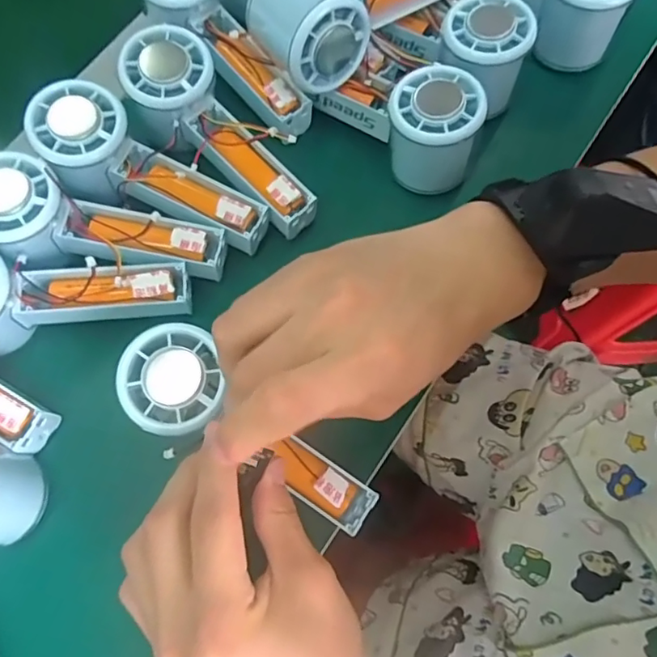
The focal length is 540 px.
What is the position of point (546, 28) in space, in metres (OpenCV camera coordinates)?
(0.152, -0.209, 0.387)

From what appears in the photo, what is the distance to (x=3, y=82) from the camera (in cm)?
105.5

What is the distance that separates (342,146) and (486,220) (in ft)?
0.523

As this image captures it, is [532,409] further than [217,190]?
Yes

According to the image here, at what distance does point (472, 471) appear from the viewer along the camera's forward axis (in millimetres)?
502

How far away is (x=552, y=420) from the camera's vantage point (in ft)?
1.511

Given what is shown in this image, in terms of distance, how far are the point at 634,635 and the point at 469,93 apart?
0.398m

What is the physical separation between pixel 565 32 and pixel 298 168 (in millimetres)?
204

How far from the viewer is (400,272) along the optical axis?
0.234m

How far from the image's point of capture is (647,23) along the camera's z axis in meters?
0.429

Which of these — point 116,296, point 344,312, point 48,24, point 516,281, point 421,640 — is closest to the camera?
point 344,312

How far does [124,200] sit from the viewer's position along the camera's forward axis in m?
0.357

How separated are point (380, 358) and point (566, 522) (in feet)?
1.145

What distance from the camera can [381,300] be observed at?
219mm

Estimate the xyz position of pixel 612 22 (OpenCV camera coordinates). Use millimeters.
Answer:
(185, -200, 364)

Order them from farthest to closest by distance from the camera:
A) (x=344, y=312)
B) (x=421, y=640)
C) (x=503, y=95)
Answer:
(x=421, y=640)
(x=503, y=95)
(x=344, y=312)

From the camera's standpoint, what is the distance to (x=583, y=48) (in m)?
0.384

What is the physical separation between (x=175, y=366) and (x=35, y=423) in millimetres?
96

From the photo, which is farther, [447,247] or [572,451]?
[572,451]

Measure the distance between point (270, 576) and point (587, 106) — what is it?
396 mm

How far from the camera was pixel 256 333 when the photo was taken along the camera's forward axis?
22.4 cm

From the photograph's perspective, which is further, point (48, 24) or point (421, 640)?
point (48, 24)

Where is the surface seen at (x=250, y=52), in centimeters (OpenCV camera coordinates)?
(-5.4, -18.9, 37.5)
